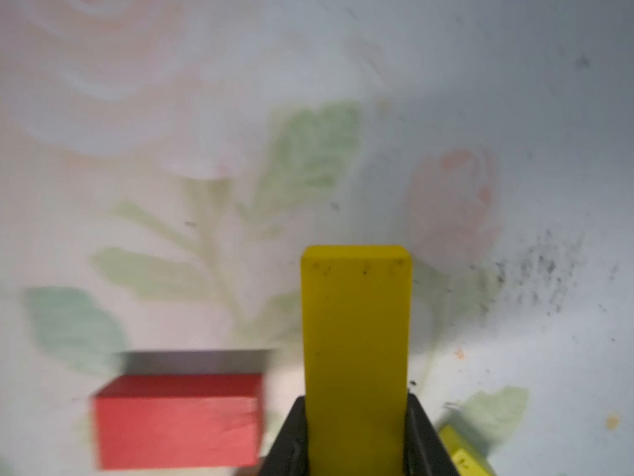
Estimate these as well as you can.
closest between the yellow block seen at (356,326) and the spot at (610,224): the yellow block seen at (356,326)
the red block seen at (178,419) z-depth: 11.2 centimeters
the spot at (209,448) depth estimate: 11.3 centimeters
